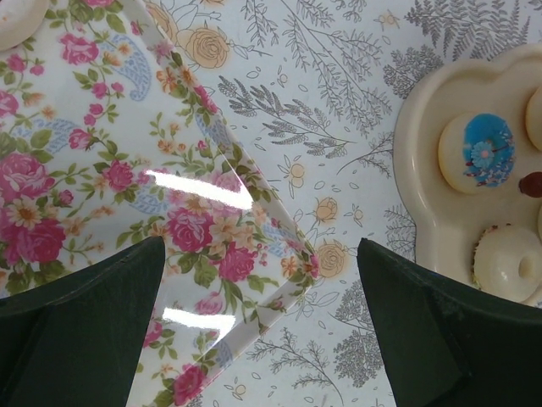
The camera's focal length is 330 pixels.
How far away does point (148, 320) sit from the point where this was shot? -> It's roughly 132 millimetres from the lens.
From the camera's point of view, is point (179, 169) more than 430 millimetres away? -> No.
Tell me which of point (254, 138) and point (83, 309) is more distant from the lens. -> Looks like point (254, 138).
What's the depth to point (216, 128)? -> Maybe 214 millimetres.
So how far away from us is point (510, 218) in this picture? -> The depth is 313 millimetres.
